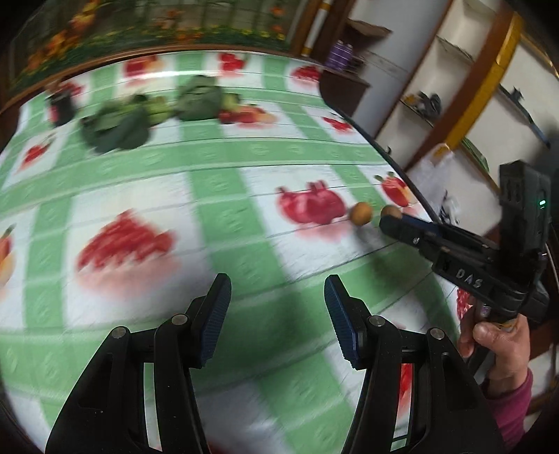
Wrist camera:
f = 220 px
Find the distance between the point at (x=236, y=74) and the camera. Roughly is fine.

Maybe 0.39m.

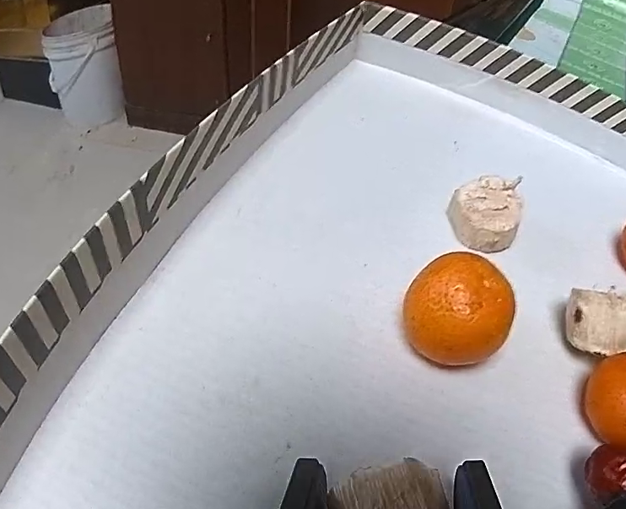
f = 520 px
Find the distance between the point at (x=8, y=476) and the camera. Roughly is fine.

Maybe 0.12m.

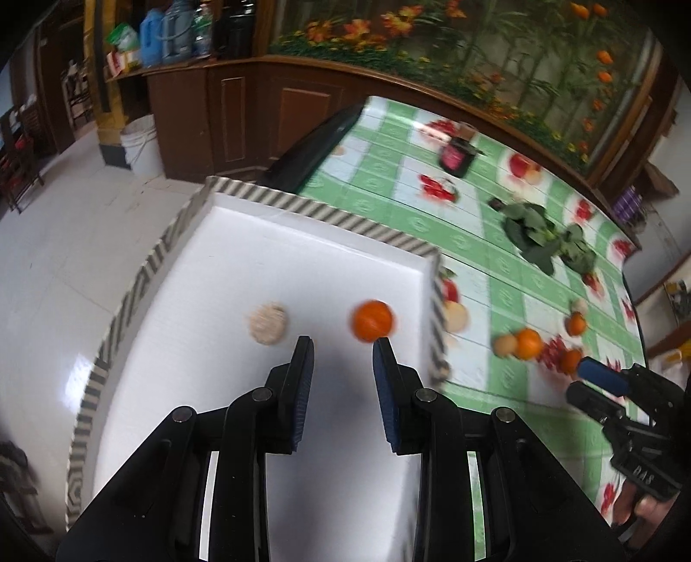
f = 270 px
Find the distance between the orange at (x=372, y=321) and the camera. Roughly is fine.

Maybe 0.19m.

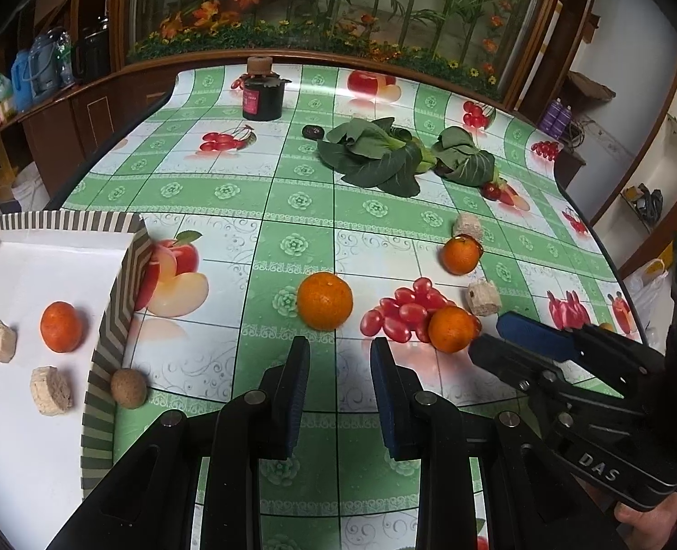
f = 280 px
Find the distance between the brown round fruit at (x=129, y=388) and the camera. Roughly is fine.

Maybe 0.11m.

